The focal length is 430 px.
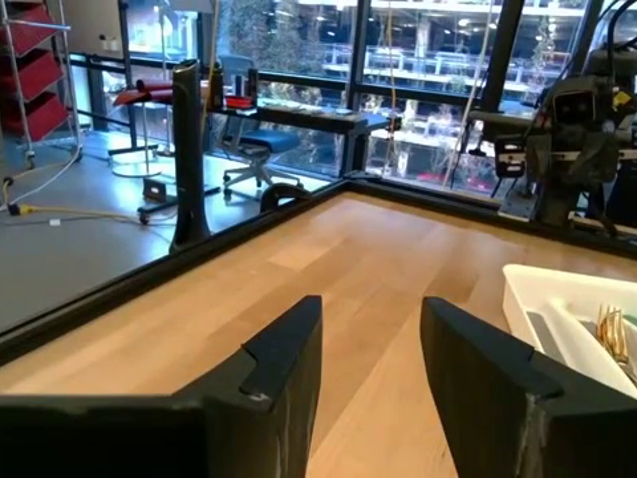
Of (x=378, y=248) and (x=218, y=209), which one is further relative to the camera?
(x=218, y=209)

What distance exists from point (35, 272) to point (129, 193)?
1.060 m

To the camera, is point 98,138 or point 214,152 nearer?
point 214,152

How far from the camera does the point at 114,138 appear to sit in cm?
371.4

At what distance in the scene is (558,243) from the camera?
621 millimetres

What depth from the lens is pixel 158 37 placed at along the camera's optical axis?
3184mm

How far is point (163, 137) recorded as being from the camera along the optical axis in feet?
11.211

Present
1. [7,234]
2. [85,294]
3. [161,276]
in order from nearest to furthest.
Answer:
[85,294]
[161,276]
[7,234]

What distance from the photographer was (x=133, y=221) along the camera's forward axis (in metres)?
2.701

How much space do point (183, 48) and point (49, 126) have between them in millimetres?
1224

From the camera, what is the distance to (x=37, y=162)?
3270mm

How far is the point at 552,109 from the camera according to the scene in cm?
50.6

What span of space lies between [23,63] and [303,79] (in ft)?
6.476

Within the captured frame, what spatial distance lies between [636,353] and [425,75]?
2.606 metres

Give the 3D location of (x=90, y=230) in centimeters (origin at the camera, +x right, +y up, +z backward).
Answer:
(-134.3, 5.1, -254.4)

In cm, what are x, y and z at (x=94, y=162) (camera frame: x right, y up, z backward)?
(-184.9, 63.1, -356.6)

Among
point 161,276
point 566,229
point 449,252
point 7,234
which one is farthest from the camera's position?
point 7,234

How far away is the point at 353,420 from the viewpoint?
0.298 meters

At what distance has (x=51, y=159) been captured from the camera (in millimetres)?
3398

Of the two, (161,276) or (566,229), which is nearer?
(161,276)

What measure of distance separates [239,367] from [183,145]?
1.852 metres

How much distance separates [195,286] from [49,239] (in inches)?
93.81

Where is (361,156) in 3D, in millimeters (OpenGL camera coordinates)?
(225, 432, -2241)
